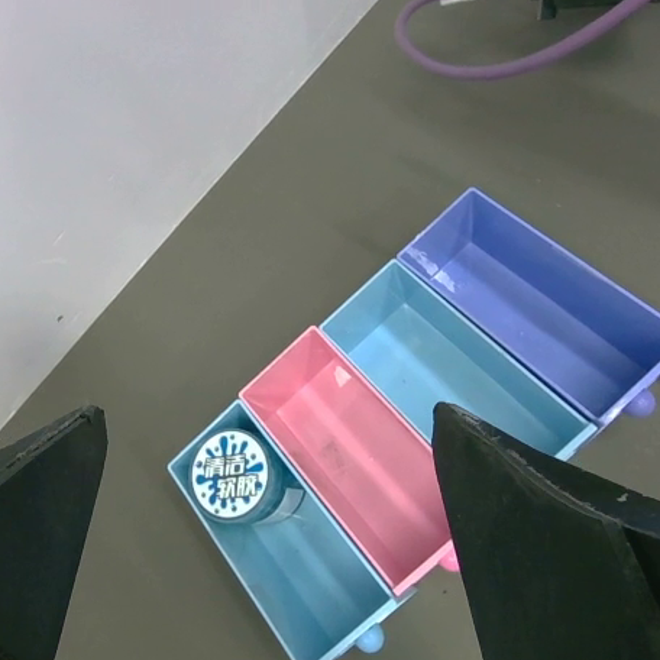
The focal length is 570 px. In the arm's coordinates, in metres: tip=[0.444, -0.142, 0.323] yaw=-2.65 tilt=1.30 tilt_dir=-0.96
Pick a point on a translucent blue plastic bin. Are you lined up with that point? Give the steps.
Translucent blue plastic bin: at (310, 584)
Where the gripper would land if it went straight down: (427, 525)
Offset right in the image ≈ -0.088 m
Offset up in the image ≈ -0.039 m
Image right, in the arm's axes = (cos(yaw), sin(yaw)) = (cos(-2.65), sin(-2.65)) = (-0.882, -0.472)
Image up, in the arm's axes = (-sin(yaw), cos(yaw)) = (0.472, -0.882)
Move = offset right × image right + offset up × image up = -0.088 × (-0.882, -0.472) + (-0.039) × (0.472, -0.882) = (0.059, 0.076) m
Goal = tip + move = (0.444, -0.142) + (0.059, 0.076) = (0.503, -0.066) m
Distance to move = √(0.059² + 0.076²) = 0.096 m
Lined up (within 0.02 m)? 0.096 ≥ 0.02, so no
